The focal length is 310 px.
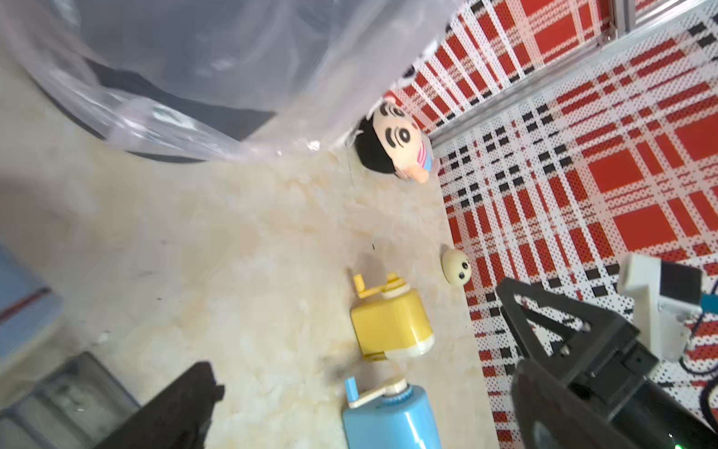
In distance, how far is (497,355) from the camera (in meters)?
0.697

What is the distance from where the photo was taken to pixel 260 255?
1.047 ft

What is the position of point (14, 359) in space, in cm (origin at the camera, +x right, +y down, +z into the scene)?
(-13.5, 4.9, 12.6)

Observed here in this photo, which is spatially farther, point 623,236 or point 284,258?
point 623,236

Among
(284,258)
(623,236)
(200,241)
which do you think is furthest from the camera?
(623,236)

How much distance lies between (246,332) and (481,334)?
0.602 m

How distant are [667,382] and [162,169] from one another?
0.789 meters

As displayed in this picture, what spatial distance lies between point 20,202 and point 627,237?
0.824 metres

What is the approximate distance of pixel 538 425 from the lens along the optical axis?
0.084 metres

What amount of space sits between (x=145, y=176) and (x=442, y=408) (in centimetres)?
48.1

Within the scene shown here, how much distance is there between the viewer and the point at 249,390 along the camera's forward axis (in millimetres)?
273

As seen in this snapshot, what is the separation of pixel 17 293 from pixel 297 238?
0.809ft

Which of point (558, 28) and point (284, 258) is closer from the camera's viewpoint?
point (284, 258)

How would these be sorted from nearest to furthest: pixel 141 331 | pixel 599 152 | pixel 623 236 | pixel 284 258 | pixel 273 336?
pixel 141 331 < pixel 273 336 < pixel 284 258 < pixel 623 236 < pixel 599 152

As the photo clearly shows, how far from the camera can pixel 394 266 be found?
1.655 ft

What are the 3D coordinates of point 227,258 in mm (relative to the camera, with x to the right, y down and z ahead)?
(-123, 28, 292)

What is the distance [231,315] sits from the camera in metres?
0.280

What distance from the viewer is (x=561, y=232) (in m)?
0.659

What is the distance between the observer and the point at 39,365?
185mm

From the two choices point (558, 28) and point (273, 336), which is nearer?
point (273, 336)

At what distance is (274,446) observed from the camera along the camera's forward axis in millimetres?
277

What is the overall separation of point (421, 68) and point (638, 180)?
19.07 inches

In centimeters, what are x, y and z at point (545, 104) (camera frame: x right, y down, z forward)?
(45.1, -27.5, 72.8)
